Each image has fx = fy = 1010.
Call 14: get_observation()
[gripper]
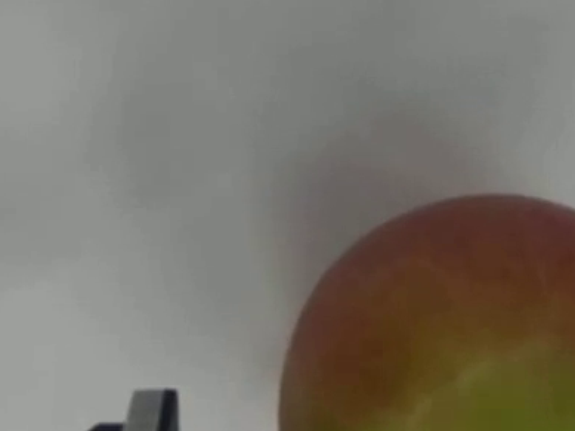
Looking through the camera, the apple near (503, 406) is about 13 centimetres away.
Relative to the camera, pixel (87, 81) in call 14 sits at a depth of 17 centimetres.
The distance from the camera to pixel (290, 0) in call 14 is 17 centimetres.
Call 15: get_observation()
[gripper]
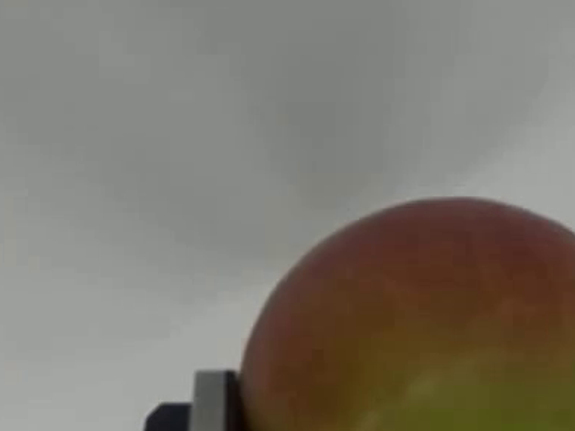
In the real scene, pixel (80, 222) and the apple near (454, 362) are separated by 10 centimetres, point to point.
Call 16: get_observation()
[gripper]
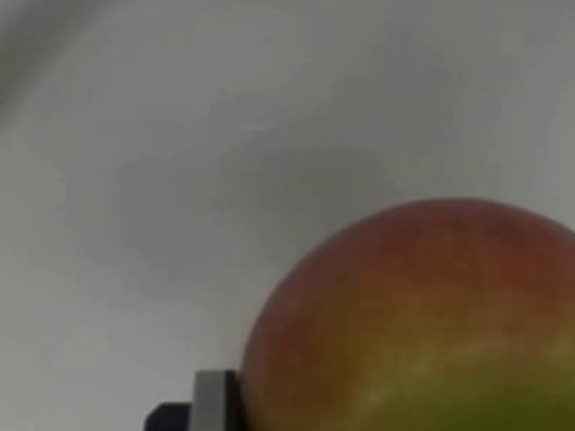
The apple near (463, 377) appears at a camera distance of 13 centimetres.
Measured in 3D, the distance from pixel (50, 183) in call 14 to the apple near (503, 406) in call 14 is 9 centimetres.
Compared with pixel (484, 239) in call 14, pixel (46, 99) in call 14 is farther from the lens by 3 centimetres.
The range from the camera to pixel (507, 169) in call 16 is 19 centimetres.
